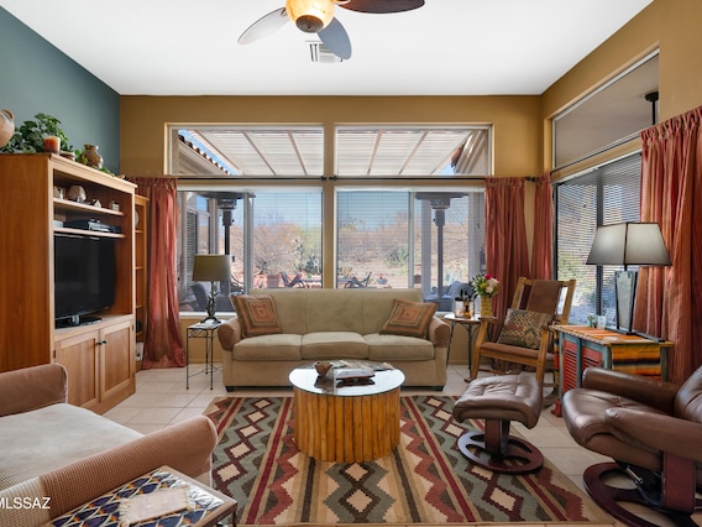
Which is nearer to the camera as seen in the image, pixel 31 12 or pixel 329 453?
pixel 329 453

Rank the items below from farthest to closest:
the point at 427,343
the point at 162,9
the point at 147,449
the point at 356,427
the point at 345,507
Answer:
the point at 427,343, the point at 162,9, the point at 356,427, the point at 345,507, the point at 147,449

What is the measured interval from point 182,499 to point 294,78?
4.02m

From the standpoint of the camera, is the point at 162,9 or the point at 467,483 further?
the point at 162,9

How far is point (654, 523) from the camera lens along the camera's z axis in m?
1.87

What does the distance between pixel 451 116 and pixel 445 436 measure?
355 cm

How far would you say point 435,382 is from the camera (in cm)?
368

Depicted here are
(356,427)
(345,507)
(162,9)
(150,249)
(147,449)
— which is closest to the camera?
(147,449)

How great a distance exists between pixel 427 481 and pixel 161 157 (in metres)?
4.37

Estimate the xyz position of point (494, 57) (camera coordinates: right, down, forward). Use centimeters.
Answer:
(137, -197, 376)

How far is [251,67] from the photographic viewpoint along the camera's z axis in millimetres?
3869

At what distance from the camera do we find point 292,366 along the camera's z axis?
3.63 metres

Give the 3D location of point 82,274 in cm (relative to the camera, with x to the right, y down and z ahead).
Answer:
(-221, 9, 313)

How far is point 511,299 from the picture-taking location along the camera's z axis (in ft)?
14.9

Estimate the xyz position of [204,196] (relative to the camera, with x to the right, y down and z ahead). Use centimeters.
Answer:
(-181, -83, 475)

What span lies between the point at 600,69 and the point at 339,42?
2.66 metres

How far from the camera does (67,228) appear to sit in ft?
9.78

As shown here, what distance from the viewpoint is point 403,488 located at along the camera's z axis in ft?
6.94

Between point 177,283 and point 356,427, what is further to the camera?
point 177,283

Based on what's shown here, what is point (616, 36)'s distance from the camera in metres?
3.44

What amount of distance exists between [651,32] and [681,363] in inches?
97.6

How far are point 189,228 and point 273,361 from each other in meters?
2.20

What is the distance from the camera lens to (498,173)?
469cm
